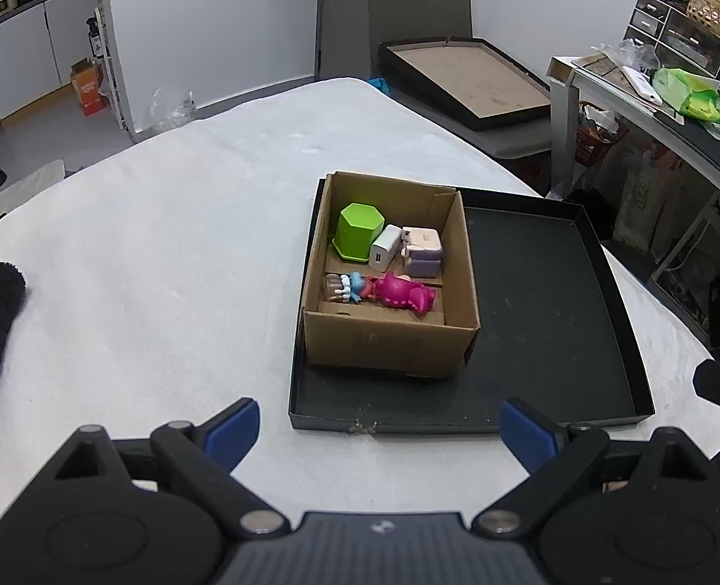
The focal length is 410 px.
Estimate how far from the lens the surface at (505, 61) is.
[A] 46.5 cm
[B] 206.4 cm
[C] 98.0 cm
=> [C] 98.0 cm
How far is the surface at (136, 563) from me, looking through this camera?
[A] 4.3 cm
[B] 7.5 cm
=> [A] 4.3 cm
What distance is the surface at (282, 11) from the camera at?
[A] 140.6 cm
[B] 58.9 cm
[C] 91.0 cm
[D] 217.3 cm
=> [A] 140.6 cm
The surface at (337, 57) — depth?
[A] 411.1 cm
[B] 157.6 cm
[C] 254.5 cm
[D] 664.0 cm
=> [B] 157.6 cm
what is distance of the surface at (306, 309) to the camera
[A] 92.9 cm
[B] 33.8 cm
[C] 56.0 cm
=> [B] 33.8 cm
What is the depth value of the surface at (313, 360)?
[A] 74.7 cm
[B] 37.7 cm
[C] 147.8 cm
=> [B] 37.7 cm
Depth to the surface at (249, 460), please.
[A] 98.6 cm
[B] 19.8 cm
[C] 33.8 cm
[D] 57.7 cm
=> [C] 33.8 cm
